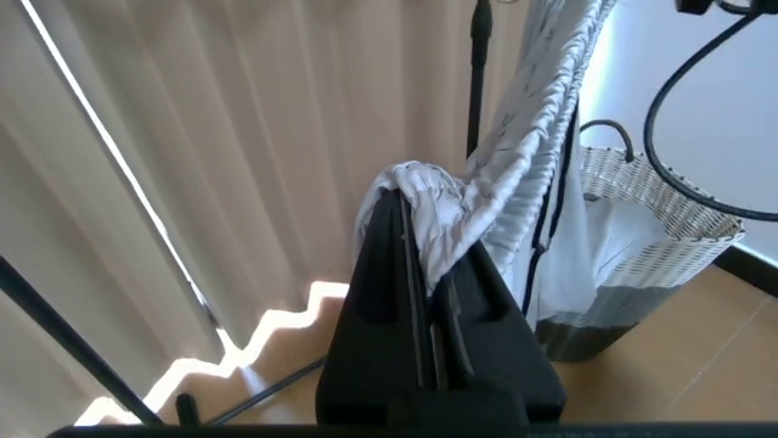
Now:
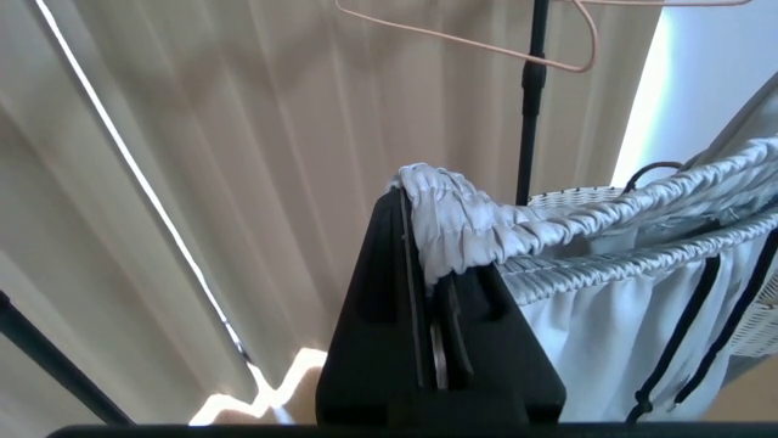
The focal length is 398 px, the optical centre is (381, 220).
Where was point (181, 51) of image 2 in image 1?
out of view
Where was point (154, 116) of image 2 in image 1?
[107, 55]
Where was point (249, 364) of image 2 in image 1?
[216, 326]
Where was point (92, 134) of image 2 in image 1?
[38, 71]
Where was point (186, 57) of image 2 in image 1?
out of view
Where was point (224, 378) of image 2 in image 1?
[189, 340]
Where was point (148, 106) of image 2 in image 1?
[100, 44]
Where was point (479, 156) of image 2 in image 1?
[439, 115]
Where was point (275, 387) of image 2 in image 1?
[241, 347]
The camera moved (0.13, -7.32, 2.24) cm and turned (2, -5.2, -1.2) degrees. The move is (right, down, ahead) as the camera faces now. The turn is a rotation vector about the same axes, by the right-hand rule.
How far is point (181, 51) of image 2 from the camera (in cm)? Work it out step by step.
In image 1: out of view, so can't triangulate
Estimated depth: about 58.9 cm
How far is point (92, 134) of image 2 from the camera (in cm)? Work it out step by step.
In image 1: (38, 71)
Lens distortion: small
Corrected for the turn = (38, 71) rotated by (-2, 5.2, 1.2) degrees = (103, 90)
Disparity in y = 90 - 134 = -44 px
Pixels from centre = 90 - 220 = -130 px
Depth = (focal length * move down - pixels from centre * move ahead) / disparity = (398 * (-7.32) - (-130) * 2.24) / (-44) = (-2913.36 - (-291.2)) / (-44) = -2622.16 / (-44) = 59.6 cm
